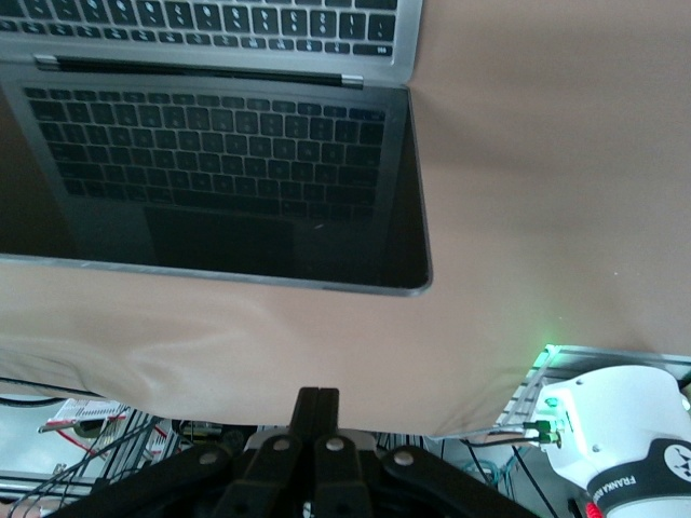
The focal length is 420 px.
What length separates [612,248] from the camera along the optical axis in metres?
0.388

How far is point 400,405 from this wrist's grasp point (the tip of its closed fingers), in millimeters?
476

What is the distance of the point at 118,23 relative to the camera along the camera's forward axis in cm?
27.6

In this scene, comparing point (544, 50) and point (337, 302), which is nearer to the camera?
point (544, 50)

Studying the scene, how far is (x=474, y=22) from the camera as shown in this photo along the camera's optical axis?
0.268 meters

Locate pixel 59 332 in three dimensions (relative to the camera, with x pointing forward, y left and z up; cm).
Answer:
(53.6, 37.3, -9.4)

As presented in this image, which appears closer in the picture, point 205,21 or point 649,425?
point 205,21

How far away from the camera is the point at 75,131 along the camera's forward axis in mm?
223

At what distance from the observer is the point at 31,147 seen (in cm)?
20.8

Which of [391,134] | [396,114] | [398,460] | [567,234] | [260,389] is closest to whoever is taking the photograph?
[398,460]

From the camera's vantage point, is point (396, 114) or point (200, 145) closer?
point (200, 145)

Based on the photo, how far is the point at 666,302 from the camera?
43.1cm

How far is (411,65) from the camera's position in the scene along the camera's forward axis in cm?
28.3

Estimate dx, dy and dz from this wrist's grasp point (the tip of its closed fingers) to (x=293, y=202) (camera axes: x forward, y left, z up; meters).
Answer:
(0.018, 0.013, 0.085)

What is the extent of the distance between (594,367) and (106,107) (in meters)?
0.572

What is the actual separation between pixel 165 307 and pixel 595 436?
516 mm

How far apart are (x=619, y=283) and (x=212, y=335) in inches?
18.04

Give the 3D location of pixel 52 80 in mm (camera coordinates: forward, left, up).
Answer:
(276, 197, 120)

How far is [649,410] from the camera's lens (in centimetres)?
46.2

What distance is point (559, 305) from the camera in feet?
1.459

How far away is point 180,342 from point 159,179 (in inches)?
15.41

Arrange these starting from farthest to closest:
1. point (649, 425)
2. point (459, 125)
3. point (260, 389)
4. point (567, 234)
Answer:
point (260, 389)
point (649, 425)
point (567, 234)
point (459, 125)

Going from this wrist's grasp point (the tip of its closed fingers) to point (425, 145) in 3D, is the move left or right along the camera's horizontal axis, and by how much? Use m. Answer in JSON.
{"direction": "right", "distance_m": 0.072}

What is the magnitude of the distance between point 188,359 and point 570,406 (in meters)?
0.491

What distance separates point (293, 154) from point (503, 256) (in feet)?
0.866

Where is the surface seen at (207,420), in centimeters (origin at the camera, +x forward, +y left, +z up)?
(68.0, 23.0, -26.1)

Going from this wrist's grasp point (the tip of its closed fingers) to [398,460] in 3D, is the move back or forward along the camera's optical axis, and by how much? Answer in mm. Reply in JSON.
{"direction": "back", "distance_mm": 56}
